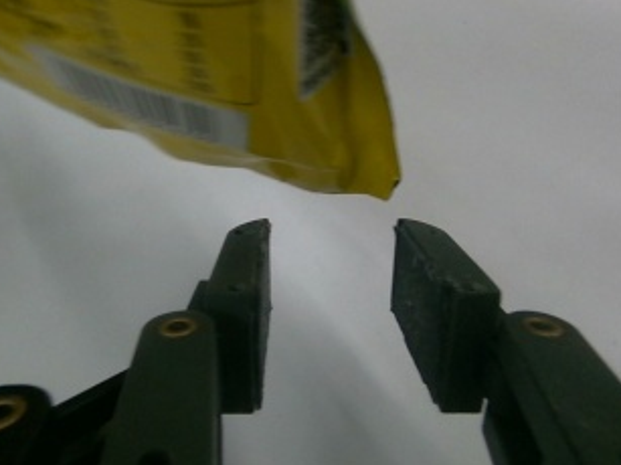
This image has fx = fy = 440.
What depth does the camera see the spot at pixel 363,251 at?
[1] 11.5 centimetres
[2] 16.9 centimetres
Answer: 2
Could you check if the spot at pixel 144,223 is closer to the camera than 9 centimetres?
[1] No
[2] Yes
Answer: 1
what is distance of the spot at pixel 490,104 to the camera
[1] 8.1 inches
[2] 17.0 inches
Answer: 1
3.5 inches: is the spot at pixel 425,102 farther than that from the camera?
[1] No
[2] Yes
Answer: 2
